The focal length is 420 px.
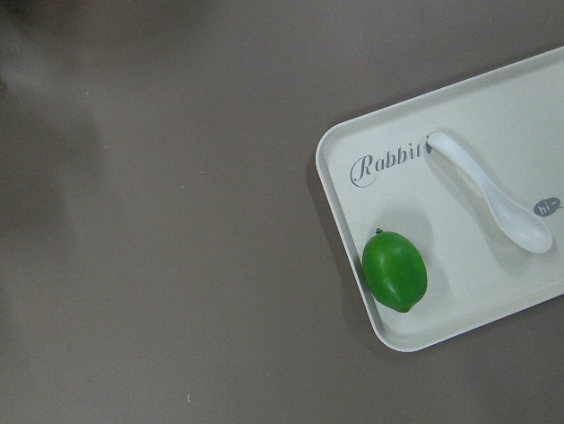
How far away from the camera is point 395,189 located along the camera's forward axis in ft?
1.293

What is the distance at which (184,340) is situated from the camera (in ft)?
1.255

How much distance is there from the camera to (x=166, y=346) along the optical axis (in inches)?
15.02

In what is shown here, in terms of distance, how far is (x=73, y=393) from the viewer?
14.82 inches

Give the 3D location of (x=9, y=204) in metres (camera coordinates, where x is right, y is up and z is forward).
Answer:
(-0.247, 0.007, 0.377)

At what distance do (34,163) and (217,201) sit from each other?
6.65 inches

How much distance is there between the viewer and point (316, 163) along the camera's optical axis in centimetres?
38.0

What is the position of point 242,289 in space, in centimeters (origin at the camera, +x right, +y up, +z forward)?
(-3.7, -7.2, 38.6)

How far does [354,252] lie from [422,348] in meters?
0.112

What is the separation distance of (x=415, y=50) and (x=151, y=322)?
35.6cm

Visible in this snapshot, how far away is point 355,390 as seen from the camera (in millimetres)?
390

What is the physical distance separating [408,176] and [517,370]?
8.42 inches

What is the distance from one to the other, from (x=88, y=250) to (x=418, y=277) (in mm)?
293

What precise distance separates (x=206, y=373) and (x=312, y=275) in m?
0.132

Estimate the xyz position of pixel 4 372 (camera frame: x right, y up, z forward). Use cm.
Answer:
(-25.1, -14.5, 37.4)

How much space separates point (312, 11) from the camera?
0.395 meters

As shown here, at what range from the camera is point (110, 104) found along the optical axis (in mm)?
383

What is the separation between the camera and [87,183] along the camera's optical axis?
0.381 m
